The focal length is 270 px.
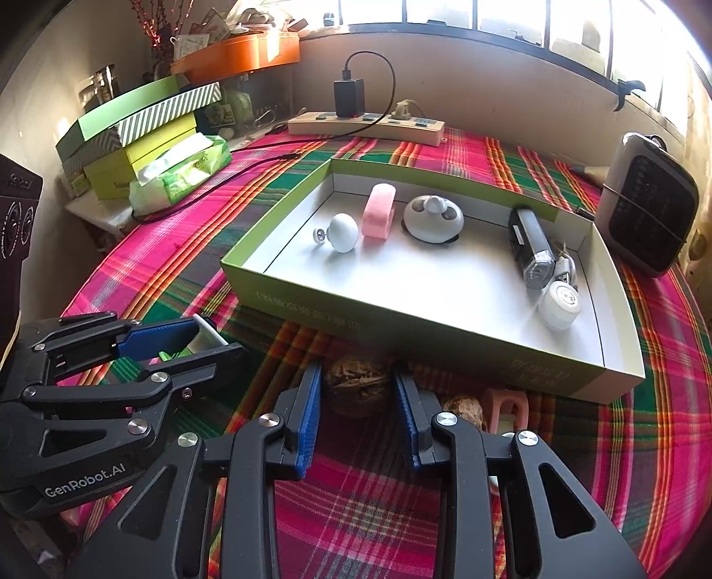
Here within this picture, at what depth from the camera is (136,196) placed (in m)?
0.243

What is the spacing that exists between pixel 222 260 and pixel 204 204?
181 millimetres

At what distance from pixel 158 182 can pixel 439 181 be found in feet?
0.965

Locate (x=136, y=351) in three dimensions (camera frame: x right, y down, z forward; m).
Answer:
(-0.113, 0.027, 0.108)

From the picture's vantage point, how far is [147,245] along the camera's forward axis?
222 mm

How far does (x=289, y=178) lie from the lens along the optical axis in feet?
0.903

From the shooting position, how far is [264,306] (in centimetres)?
14.9

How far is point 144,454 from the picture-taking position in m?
0.053

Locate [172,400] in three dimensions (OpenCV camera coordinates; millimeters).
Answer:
(-68, 38, 81)

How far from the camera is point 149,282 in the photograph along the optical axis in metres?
0.185

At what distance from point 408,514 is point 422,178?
0.224 metres

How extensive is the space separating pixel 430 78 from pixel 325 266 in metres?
0.482

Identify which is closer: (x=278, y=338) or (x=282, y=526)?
(x=282, y=526)

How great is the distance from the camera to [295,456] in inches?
2.71

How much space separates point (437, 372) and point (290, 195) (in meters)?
0.149

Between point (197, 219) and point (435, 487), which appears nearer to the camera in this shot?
point (435, 487)

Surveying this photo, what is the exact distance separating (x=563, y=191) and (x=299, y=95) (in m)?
0.566

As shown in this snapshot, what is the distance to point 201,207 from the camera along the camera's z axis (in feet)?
0.836

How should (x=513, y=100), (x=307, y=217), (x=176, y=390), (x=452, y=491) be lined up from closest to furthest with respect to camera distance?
(x=452, y=491), (x=176, y=390), (x=307, y=217), (x=513, y=100)

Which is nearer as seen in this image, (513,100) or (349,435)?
(349,435)

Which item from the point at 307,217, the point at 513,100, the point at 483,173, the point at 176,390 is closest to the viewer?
the point at 176,390

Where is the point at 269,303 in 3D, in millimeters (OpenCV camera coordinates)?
(-45, 2, 144)

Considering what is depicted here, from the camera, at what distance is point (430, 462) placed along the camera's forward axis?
6.5cm
